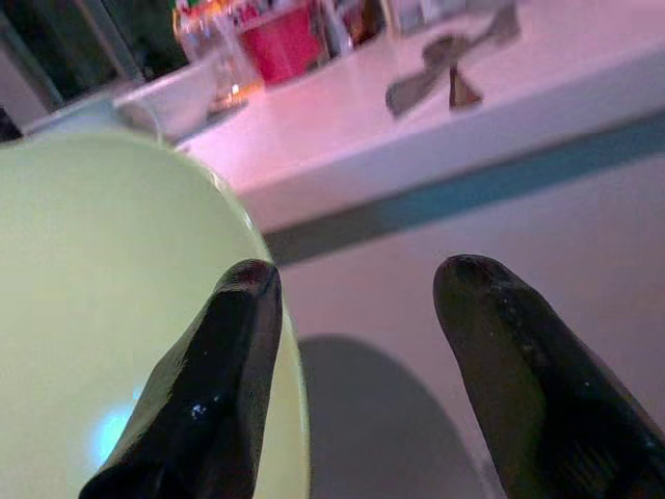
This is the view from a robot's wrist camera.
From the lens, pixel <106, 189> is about 16.7cm away.
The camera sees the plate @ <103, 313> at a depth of 17.0cm.
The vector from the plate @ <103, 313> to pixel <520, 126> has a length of 23.4cm.
